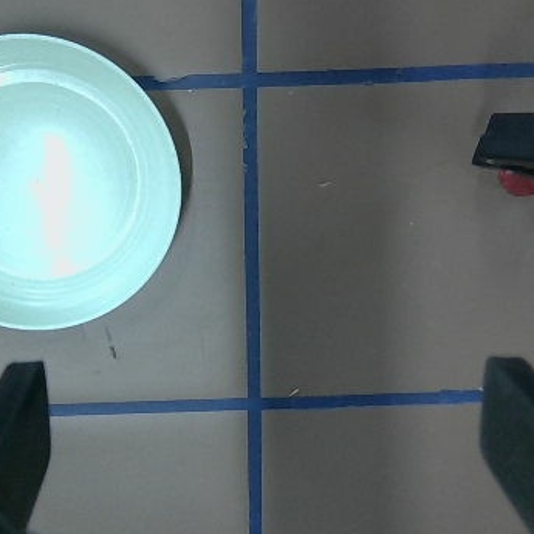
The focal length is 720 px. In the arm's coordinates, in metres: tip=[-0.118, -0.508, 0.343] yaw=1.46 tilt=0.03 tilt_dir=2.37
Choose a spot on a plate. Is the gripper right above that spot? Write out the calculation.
Plate: pixel (33, 183)
Going straight down, the gripper lands at: (231, 162)
Error right in the image ~ -0.135 m
Error up in the image ~ -0.011 m
Image right, in the arm's axes = (cos(yaw), sin(yaw)) = (cos(1.46), sin(1.46)) = (0.111, 0.994)
Image up, in the arm's axes = (-sin(yaw), cos(yaw)) = (-0.994, 0.111)
Move = error right * image right + error up * image up = -0.135 * (0.111, 0.994) + (-0.011) * (-0.994, 0.111) = (-0.004, -0.135) m
New position = tip + move = (-0.118, -0.508) + (-0.004, -0.135) = (-0.122, -0.643) m
Distance to move = sqrt((-0.004)**2 + (-0.135)**2) = 0.135 m
Lined up (within 0.02 m)? 0.135 >= 0.02, so no
